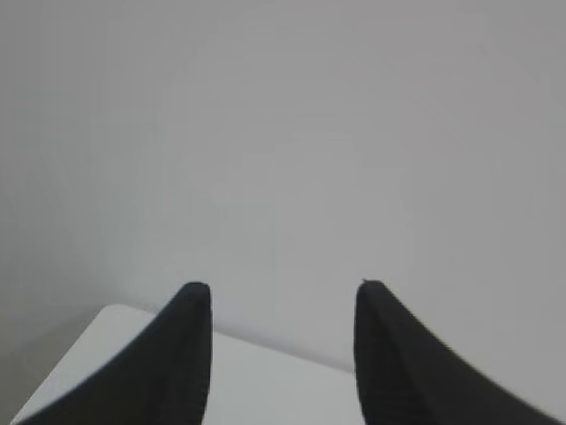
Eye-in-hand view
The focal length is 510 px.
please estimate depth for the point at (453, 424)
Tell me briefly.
About 2.7 inches.
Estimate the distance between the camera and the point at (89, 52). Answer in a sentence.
The point at (89, 52) sits about 23.2 inches away.
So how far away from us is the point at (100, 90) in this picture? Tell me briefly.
Roughly 24.0 inches.
